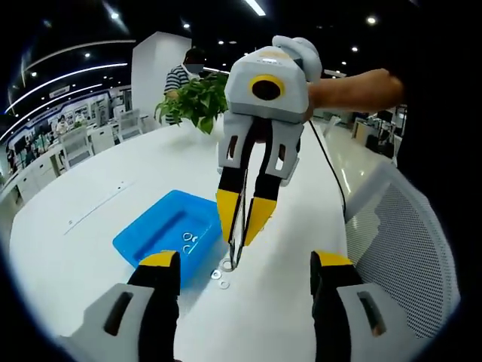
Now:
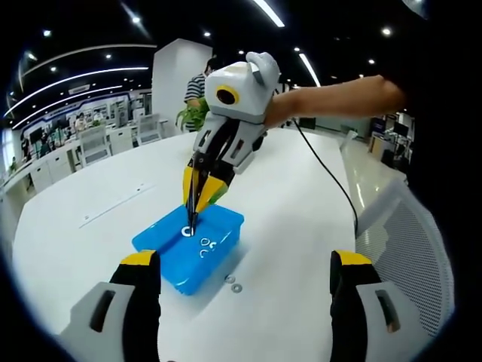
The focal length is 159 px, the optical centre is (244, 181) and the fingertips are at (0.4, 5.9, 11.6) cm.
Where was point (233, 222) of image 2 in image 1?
[212, 214]
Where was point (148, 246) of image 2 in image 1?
[130, 245]
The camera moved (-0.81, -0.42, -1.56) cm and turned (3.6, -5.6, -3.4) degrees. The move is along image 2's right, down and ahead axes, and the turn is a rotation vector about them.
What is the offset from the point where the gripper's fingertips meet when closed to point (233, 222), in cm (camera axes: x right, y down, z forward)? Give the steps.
In image 1: (212, 214)
Lens distortion: small
Without the rotation = (212, 214) rotated by (-3.6, 5.6, 3.4) degrees = (225, 222)
Parallax in x = 225 − 233 = -8 px, too small to triangulate
Depth ≈ 29.0 cm
Right of the camera ≈ -2.1 cm
Down from the camera ≈ 7.6 cm
From the fingertips = (right, down, depth) − fingertips = (-2.1, 7.6, 29.0) − (0.4, 5.9, 11.6) = (-2.5, 1.7, 17.4) cm
Between the fingers? no
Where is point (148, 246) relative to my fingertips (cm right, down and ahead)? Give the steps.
In image 1: (130, 245)
Lens distortion: too large to triangulate
Depth ≈ 22.2 cm
Right of the camera ≈ -16.5 cm
Down from the camera ≈ 11.1 cm
From the fingertips = (right, down, depth) − fingertips = (-16.5, 11.1, 22.2) − (0.4, 5.9, 11.6) = (-16.9, 5.2, 10.6) cm
Between the fingers? no
